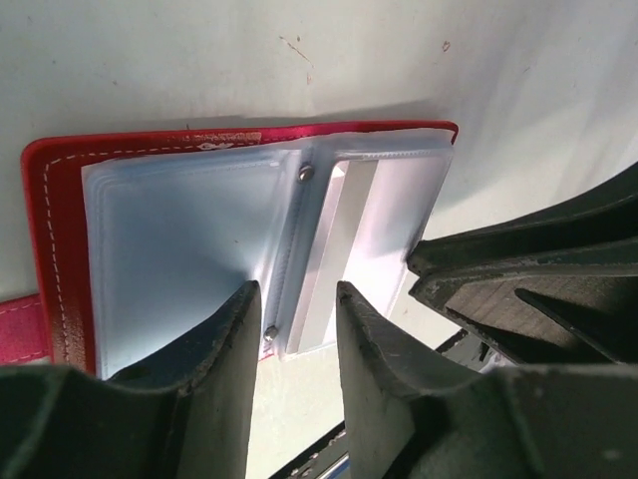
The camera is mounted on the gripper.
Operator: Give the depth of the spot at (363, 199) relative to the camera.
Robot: From where the picture was taken, the spot at (363, 199) is about 15.3 cm away.
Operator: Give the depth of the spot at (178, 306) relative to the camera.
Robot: From where the picture was taken, the spot at (178, 306) is about 13.1 cm away.
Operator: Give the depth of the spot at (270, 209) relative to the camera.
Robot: From where the picture was taken, the spot at (270, 209) is about 13.8 cm away.
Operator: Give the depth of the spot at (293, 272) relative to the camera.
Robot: From where the picture was taken, the spot at (293, 272) is about 15.8 cm away.
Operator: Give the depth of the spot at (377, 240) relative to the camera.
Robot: From where the picture was taken, the spot at (377, 240) is about 17.2 cm away.
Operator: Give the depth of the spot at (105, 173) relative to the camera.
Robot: From where the picture was taken, the spot at (105, 173) is about 9.5 cm away.
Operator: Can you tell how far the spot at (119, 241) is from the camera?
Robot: From where the picture was taken, the spot at (119, 241) is about 10.6 cm away.
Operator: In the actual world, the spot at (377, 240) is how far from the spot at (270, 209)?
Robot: The actual distance between the spot at (377, 240) and the spot at (270, 209) is close to 5.3 cm.
